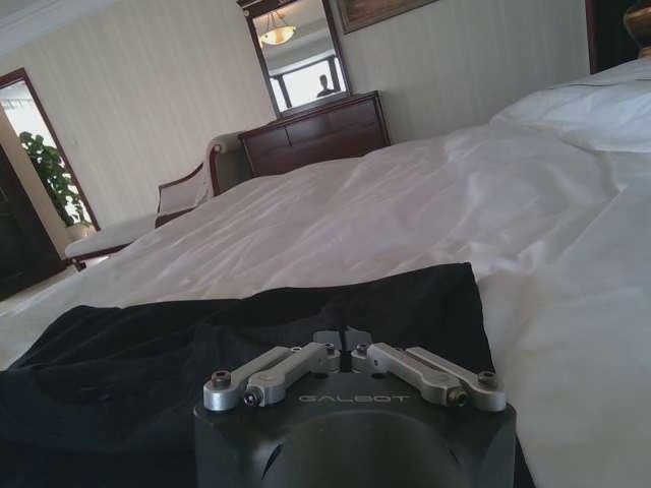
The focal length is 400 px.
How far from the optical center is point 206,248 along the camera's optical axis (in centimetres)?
80.3

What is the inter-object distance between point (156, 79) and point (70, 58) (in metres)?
0.878

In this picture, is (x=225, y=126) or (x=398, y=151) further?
(x=225, y=126)

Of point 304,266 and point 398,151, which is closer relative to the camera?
point 304,266

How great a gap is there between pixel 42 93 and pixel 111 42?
0.962m

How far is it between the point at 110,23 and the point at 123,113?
0.767m

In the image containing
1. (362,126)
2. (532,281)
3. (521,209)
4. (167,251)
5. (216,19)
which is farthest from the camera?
(216,19)

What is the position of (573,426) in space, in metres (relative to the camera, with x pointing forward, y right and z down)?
(0.219, 0.140, 0.099)

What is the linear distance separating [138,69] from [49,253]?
7.979ft

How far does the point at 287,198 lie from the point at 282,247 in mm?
387

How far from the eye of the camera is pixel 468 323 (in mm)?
315

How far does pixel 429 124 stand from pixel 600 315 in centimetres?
334.6

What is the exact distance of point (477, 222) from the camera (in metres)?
0.538

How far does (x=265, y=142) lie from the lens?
125.47 inches

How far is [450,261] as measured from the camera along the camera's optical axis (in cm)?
45.3

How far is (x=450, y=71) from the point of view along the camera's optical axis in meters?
3.196

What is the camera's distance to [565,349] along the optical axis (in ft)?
0.885

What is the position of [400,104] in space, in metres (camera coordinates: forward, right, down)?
(3.354, 0.666, -1.212)

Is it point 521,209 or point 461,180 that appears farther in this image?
point 461,180

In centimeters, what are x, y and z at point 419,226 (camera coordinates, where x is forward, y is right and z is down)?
(58.8, 14.5, -3.1)

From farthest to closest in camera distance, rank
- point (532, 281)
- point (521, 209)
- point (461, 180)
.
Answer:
1. point (461, 180)
2. point (521, 209)
3. point (532, 281)

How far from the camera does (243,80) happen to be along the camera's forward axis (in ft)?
11.501

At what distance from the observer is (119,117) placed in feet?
12.603
